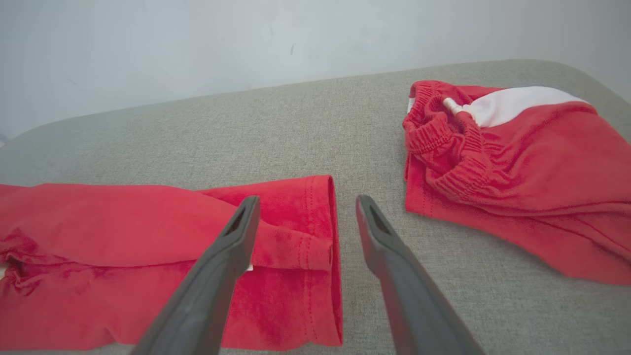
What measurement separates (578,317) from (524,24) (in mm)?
489

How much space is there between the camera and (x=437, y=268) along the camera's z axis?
0.151 meters

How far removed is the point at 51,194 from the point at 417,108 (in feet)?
1.100

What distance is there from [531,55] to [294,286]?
58.3cm

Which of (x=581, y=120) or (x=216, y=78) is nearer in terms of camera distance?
(x=581, y=120)

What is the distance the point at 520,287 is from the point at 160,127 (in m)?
0.410

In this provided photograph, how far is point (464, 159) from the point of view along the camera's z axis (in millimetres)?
137

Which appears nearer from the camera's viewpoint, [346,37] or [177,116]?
[177,116]

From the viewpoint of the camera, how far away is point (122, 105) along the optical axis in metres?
0.617

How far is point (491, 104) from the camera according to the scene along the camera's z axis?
190mm

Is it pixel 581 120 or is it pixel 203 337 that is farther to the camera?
pixel 581 120

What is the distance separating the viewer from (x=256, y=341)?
0.449ft

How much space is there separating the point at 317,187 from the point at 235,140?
0.145 metres

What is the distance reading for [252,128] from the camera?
0.938ft

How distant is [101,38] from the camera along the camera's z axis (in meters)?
0.492

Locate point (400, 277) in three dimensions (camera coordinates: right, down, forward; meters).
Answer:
(0.025, 0.029, 0.070)

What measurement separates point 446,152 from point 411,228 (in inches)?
2.22

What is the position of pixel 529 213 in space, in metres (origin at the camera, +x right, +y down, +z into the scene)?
(0.125, 0.022, 0.138)

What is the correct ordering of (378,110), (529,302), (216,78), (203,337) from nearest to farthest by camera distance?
(203,337) → (529,302) → (378,110) → (216,78)

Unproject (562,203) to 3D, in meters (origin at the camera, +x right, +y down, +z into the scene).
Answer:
(0.137, 0.015, 0.128)

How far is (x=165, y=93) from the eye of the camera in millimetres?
576

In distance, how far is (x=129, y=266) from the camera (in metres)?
0.168

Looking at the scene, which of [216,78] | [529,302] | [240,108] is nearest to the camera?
[529,302]
